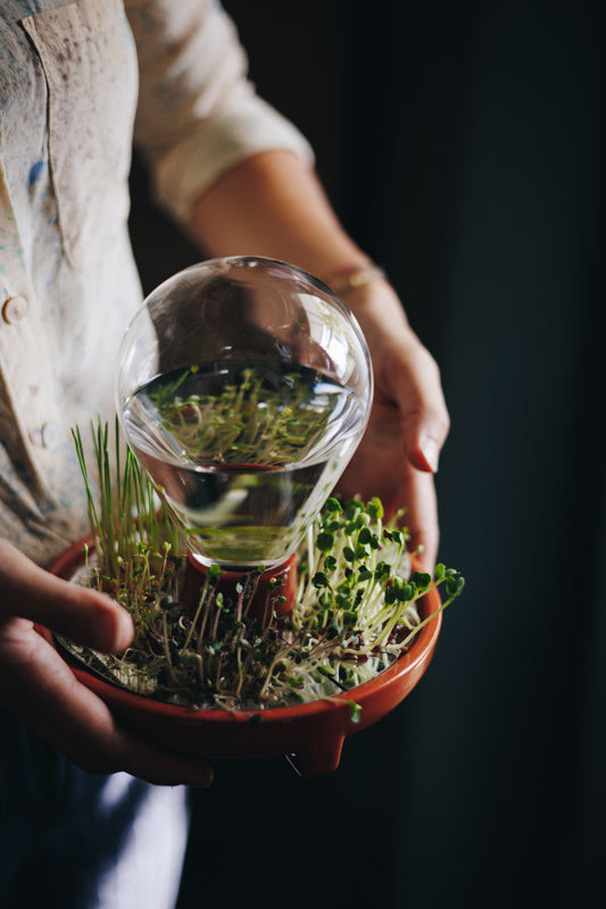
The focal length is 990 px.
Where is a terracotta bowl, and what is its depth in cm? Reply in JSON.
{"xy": [276, 724], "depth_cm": 48.0}
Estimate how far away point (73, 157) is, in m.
0.562
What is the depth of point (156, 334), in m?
0.543
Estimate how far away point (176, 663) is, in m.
0.512
